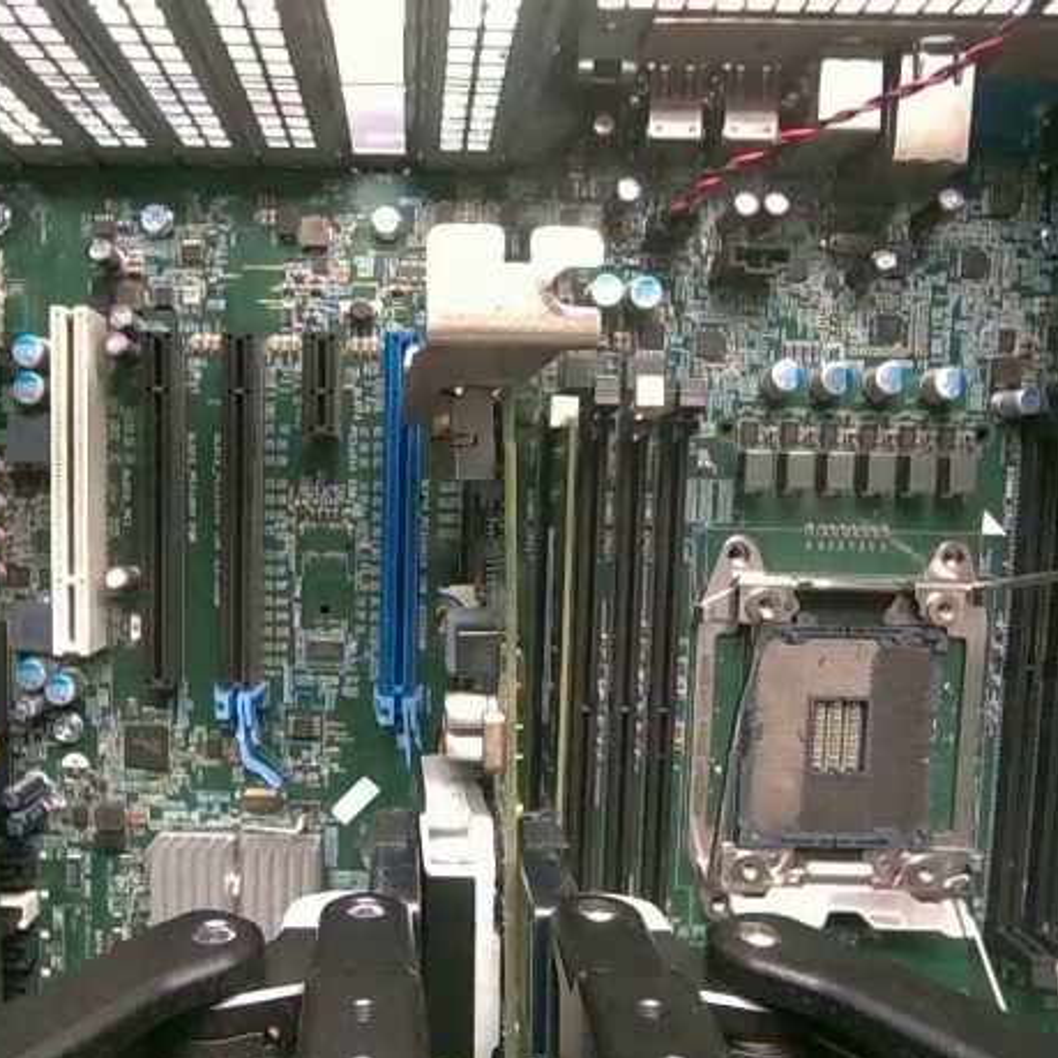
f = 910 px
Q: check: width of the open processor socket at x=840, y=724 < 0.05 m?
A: no
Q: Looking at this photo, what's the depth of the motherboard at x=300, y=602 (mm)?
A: 237
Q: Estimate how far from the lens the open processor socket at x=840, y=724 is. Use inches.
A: 9
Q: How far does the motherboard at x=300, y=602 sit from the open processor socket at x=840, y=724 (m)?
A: 0.15
